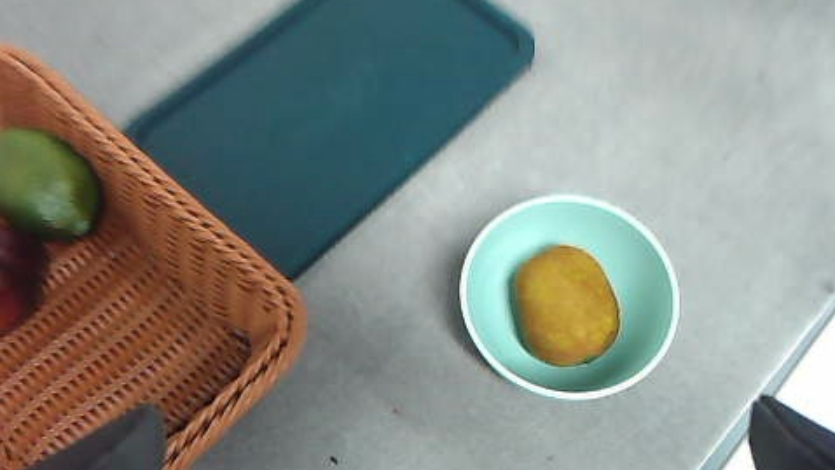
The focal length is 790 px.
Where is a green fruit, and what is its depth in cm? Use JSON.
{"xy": [37, 182], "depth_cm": 45.2}
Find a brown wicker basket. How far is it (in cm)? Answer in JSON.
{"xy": [165, 313], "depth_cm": 47.2}
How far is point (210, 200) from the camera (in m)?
0.515
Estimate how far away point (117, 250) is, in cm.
49.0
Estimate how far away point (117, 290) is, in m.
0.479
